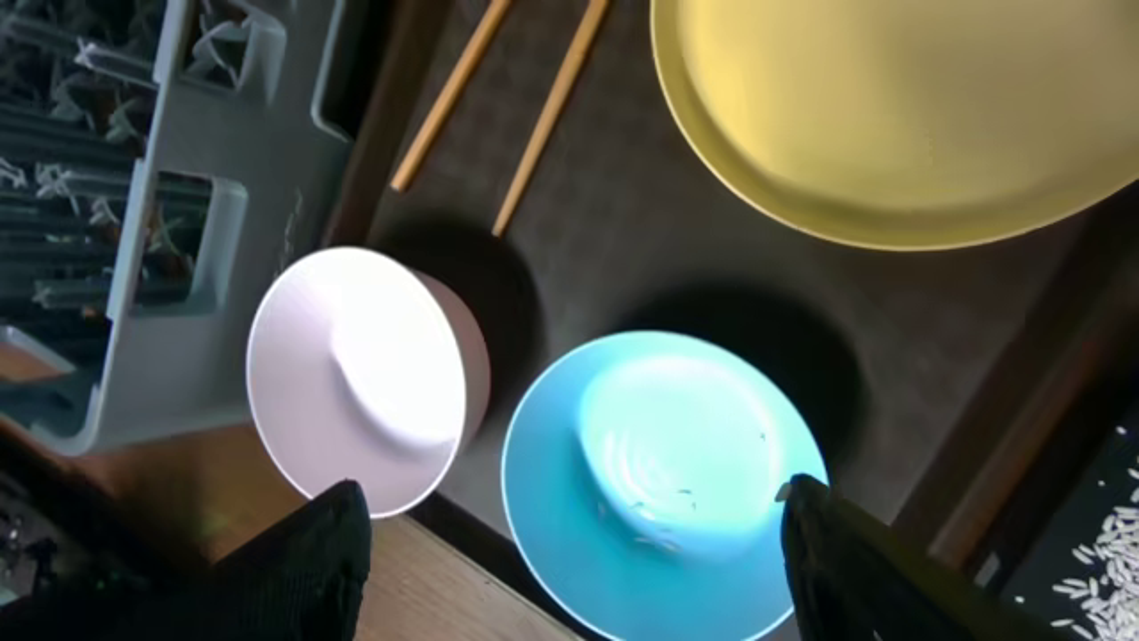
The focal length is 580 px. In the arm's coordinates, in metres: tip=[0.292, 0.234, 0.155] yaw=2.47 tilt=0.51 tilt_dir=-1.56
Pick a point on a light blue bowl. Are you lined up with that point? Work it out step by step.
Light blue bowl: pixel (659, 438)
Spot straight below the gripper: (691, 389)
Gap right in the picture ≈ -0.014 m
Gap up in the picture ≈ -0.023 m
Picture right, in the arm's axes = (cos(yaw), sin(yaw)) = (cos(2.47), sin(2.47)) = (-0.783, 0.622)
Picture up, in the arm's axes = (-sin(yaw), cos(yaw)) = (-0.622, -0.783)
Move = gap right · picture right + gap up · picture up = -0.014 · (-0.783, 0.622) + (-0.023) · (-0.622, -0.783) = (0.025, 0.009) m
Goal = tip + move = (0.292, 0.234) + (0.025, 0.009) = (0.317, 0.243) m
Length of the move = √(0.025² + 0.009²) = 0.027 m
Lined up (within 0.02 m)? 0.027 ≥ 0.02, so no
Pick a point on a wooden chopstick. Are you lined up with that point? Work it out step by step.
Wooden chopstick: pixel (563, 73)
Spot straight below the gripper: (691, 389)
Gap right in the picture ≈ -0.058 m
Gap up in the picture ≈ 0.137 m
Picture right, in the arm's axes = (cos(yaw), sin(yaw)) = (cos(2.47), sin(2.47)) = (-0.783, 0.622)
Picture up, in the arm's axes = (-sin(yaw), cos(yaw)) = (-0.622, -0.783)
Move = gap right · picture right + gap up · picture up = -0.058 · (-0.783, 0.622) + 0.137 · (-0.622, -0.783) = (-0.040, -0.143) m
Goal = tip + move = (0.292, 0.234) + (-0.040, -0.143) = (0.252, 0.091) m
Length of the move = √((-0.040)² + (-0.143)²) = 0.148 m
Lined up (within 0.02 m)? 0.148 ≥ 0.02, so no
